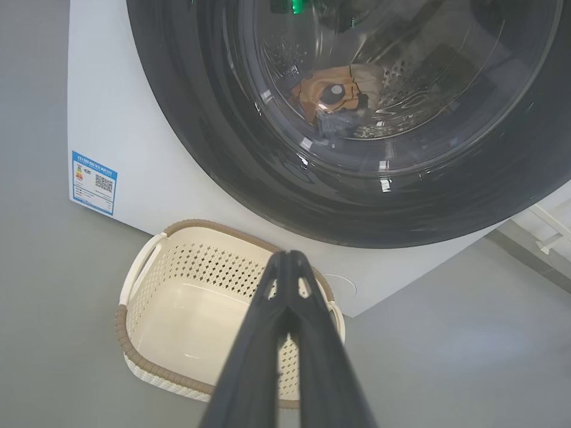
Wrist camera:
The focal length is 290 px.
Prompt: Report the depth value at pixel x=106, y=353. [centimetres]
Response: It's roughly 37.5 centimetres from the lens.

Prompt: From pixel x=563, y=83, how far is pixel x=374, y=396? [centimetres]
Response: Roughly 53.0 centimetres in a straight line.

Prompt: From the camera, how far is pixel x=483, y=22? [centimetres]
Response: 25.9 centimetres from the camera.

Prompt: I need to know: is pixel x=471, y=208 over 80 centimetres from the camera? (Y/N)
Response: N

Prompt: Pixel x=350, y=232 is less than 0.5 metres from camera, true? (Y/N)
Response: Y

